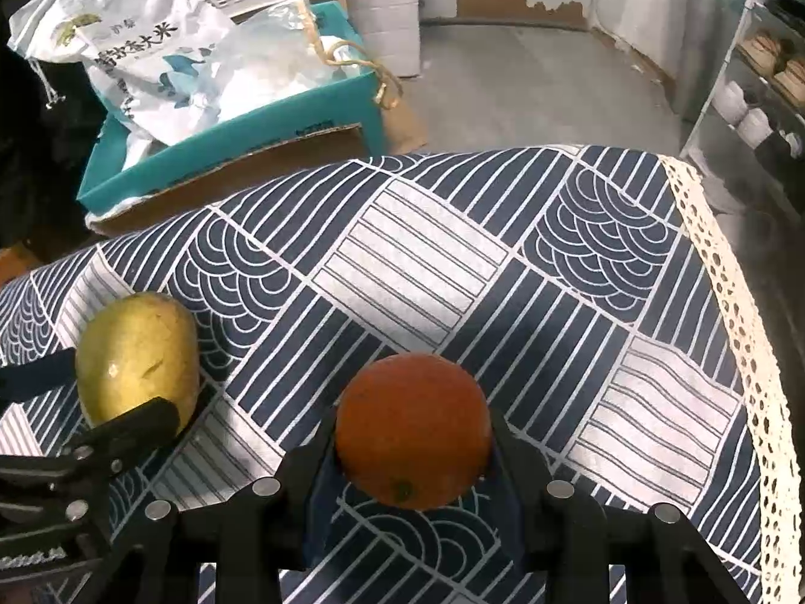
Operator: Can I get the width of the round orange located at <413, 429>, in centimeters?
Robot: 4.1 cm
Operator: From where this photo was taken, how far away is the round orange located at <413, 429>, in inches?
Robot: 3.5 in
